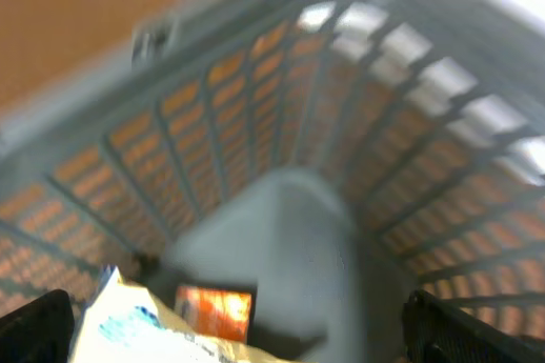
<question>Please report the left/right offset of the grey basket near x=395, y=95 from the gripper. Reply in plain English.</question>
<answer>Roughly 4.7 inches to the right.</answer>
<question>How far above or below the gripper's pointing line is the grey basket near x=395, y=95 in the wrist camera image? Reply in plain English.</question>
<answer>You need 1.0 inches up.</answer>
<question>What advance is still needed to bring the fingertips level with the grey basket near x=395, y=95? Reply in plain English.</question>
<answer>I'd say 7.4 inches.</answer>
